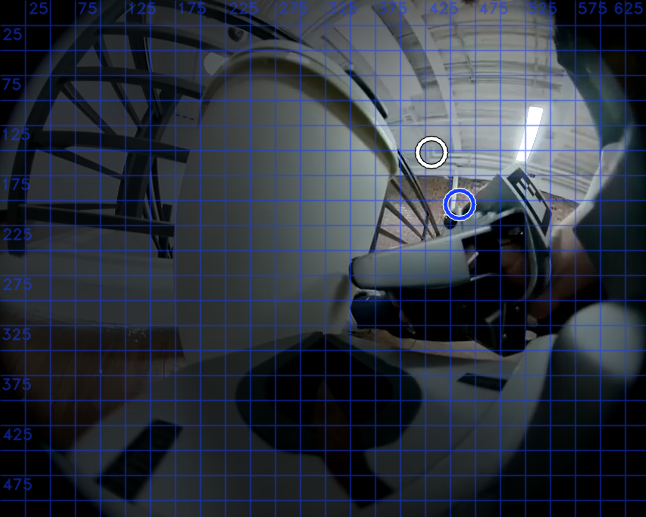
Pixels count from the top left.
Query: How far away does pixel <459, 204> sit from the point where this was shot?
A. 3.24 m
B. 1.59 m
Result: A.
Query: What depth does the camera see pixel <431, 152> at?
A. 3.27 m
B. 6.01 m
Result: A.
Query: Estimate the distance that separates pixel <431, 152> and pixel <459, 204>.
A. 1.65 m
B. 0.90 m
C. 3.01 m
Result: A.
